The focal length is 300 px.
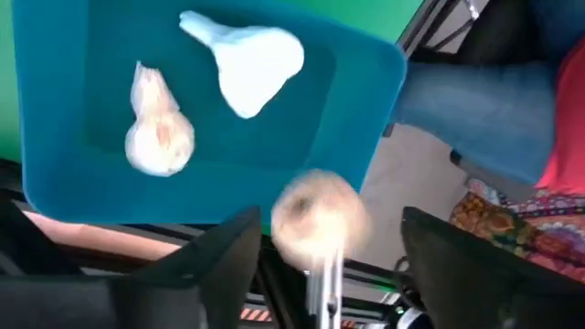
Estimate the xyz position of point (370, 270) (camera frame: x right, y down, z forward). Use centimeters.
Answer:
(10.1, 13.9, 39.5)

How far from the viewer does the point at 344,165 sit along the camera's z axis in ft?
0.775

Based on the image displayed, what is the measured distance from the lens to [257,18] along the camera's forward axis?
0.204m

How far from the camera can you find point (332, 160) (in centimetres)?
24.9

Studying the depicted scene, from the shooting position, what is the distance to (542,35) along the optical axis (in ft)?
1.704

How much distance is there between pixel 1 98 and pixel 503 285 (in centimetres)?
25.3

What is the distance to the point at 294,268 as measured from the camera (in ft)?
0.789

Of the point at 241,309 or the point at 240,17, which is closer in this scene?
the point at 241,309

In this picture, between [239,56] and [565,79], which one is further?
[565,79]

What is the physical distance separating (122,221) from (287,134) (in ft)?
0.457

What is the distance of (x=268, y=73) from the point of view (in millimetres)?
170

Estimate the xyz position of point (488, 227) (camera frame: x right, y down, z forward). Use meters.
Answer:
(0.929, 0.287, 1.409)

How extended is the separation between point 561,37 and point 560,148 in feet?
0.627

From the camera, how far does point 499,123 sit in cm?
52.0

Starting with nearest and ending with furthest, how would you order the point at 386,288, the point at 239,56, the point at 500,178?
1. the point at 239,56
2. the point at 386,288
3. the point at 500,178

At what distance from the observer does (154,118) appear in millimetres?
178

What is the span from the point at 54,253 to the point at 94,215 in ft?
0.084

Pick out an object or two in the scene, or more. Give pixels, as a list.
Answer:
- garlic bulb (314, 215)
